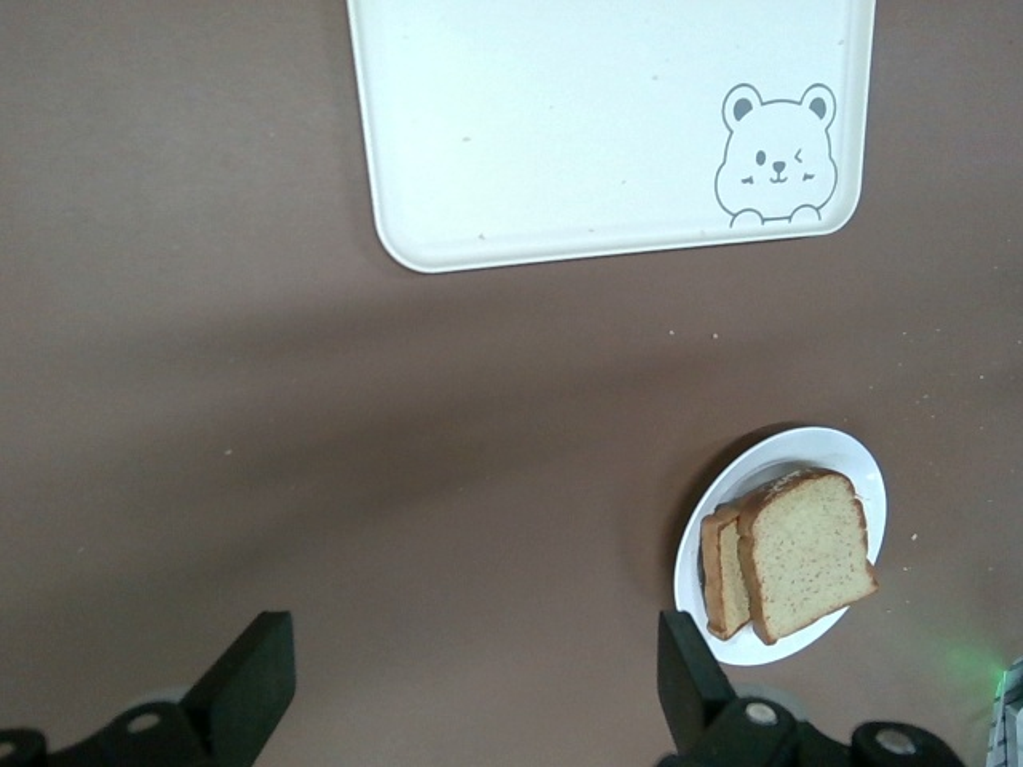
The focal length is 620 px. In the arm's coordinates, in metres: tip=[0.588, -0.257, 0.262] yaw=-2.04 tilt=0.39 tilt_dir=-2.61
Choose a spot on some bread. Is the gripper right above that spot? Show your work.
Bread: at (726, 598)
Where the gripper would land: (369, 378)
Offset right in the image: about 0.268 m
Offset up in the image: about -0.208 m
Image right, in the arm's axes = (cos(yaw), sin(yaw)) = (cos(-2.04), sin(-2.04)) = (-0.452, -0.892)
Image up, in the arm's axes = (-sin(yaw), cos(yaw)) = (0.892, -0.452)
Move = offset right * image right + offset up * image up = 0.268 * (-0.452, -0.892) + (-0.208) * (0.892, -0.452) = (-0.307, -0.145) m
New position = tip + move = (0.588, -0.257) + (-0.307, -0.145) = (0.281, -0.402) m
Distance to move = sqrt((-0.307)^2 + (-0.145)^2) = 0.340 m
Lined up (within 0.02 m)? 0.340 >= 0.02, so no
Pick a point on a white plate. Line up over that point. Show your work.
White plate: at (811, 446)
Where the gripper would land: (369, 378)
Offset right in the image: about 0.356 m
Offset up in the image: about -0.093 m
Image right, in the arm's axes = (cos(yaw), sin(yaw)) = (cos(-2.04), sin(-2.04)) = (-0.452, -0.892)
Image up, in the arm's axes = (-sin(yaw), cos(yaw)) = (0.892, -0.452)
Move = offset right * image right + offset up * image up = 0.356 * (-0.452, -0.892) + (-0.093) * (0.892, -0.452) = (-0.244, -0.276) m
New position = tip + move = (0.588, -0.257) + (-0.244, -0.276) = (0.344, -0.533) m
Distance to move = sqrt((-0.244)^2 + (-0.276)^2) = 0.368 m
Lined up before moving (within 0.02 m)? 0.368 >= 0.02, so no
